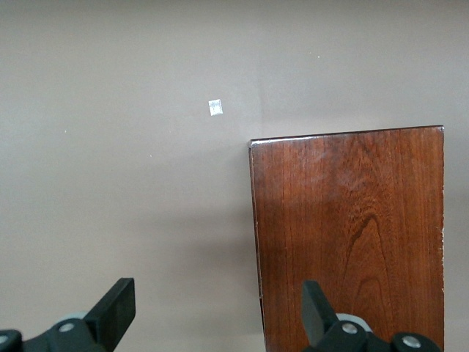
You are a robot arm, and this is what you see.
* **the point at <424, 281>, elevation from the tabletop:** 8.2 in
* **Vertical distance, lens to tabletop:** 23.1 in
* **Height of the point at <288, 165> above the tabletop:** 8.3 in
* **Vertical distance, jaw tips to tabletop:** 17.0 in
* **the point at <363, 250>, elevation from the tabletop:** 8.3 in
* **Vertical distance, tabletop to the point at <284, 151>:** 8.3 in
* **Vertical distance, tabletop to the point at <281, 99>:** 0.0 in
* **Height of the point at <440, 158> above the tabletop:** 8.2 in
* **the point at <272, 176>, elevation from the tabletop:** 8.3 in
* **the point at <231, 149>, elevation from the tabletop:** 0.0 in
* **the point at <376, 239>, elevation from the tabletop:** 8.3 in
